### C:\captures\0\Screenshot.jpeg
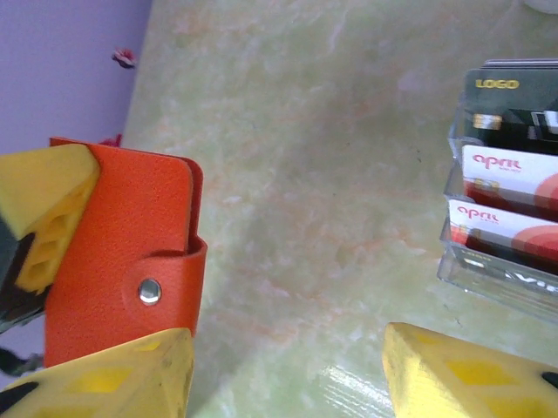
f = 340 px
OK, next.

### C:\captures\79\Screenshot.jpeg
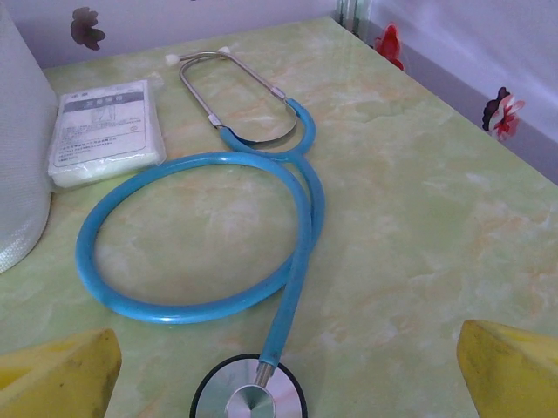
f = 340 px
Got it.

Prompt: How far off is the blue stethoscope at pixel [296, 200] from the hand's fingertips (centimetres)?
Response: roughly 12 cm

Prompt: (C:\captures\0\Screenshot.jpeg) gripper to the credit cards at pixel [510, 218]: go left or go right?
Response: right

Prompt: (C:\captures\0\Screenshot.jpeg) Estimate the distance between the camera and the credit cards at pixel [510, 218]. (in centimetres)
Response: roughly 17 cm

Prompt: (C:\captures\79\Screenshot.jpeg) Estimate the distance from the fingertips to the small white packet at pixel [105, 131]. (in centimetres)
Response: roughly 21 cm

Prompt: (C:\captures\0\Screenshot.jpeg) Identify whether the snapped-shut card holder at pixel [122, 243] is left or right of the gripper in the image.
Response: left

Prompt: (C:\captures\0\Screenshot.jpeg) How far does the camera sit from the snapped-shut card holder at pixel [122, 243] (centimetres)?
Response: roughly 14 cm

